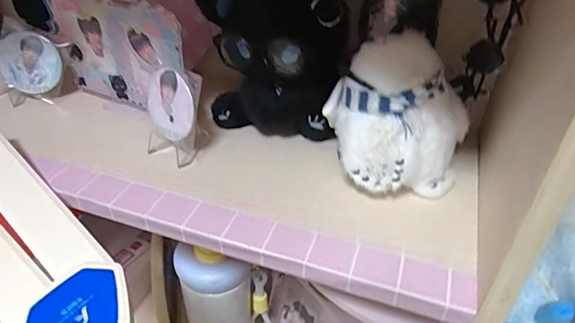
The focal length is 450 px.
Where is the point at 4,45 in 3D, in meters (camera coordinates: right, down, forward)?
(-0.269, -0.110, 0.426)

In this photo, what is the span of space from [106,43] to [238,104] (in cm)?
13.0

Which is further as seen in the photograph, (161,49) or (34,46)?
(34,46)

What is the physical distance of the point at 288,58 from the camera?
1.184 ft

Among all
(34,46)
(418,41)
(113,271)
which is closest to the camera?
(113,271)

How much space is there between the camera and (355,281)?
0.928ft

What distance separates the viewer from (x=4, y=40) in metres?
0.423

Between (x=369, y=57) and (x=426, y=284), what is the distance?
0.157 m

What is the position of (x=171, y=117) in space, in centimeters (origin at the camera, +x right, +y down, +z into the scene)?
(-9.1, -3.5, 35.4)

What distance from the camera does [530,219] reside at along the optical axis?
8.42 inches

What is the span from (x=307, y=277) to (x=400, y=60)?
16.1 centimetres

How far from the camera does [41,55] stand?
1.358 feet

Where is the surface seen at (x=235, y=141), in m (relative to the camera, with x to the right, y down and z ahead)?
(-0.047, -0.018, 0.402)

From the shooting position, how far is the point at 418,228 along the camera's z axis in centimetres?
31.9

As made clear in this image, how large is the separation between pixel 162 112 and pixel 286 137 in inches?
4.39

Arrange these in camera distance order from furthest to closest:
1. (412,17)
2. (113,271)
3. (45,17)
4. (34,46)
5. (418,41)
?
(45,17)
(34,46)
(412,17)
(418,41)
(113,271)

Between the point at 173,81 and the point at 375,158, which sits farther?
the point at 173,81

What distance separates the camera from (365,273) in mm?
284

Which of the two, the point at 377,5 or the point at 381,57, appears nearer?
the point at 381,57

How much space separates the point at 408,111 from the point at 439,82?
30mm

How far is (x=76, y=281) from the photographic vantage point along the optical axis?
0.919 feet

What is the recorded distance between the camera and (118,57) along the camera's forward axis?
1.326ft

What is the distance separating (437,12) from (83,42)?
31.2 centimetres
